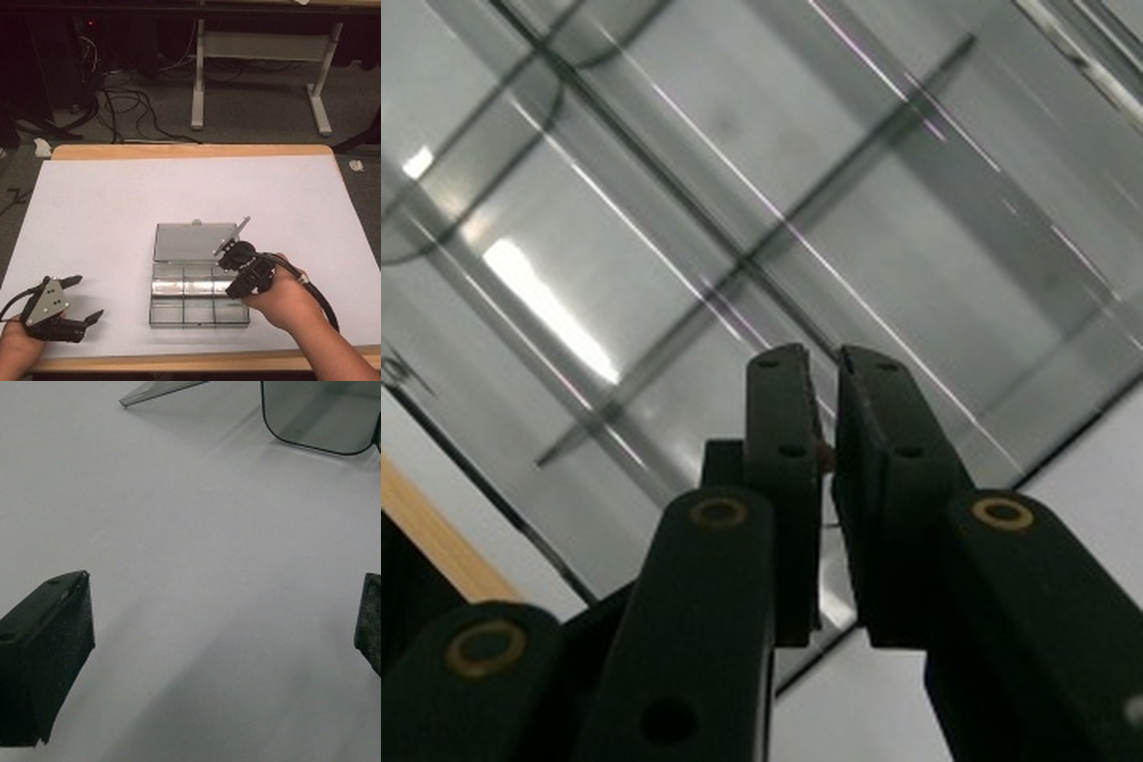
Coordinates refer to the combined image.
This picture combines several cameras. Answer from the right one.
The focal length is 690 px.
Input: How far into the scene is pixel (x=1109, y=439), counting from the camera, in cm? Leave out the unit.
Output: 15.3
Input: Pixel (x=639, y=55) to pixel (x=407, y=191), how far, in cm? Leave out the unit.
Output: 6.3
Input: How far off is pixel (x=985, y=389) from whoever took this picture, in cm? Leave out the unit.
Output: 15.4
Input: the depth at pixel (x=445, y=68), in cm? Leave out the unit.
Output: 15.8
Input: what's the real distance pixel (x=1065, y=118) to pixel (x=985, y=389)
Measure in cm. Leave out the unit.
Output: 6.0
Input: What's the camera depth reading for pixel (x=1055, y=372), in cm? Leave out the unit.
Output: 15.2
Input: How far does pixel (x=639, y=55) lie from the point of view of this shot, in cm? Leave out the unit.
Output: 15.4
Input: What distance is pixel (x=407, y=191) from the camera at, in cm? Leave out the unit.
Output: 16.1
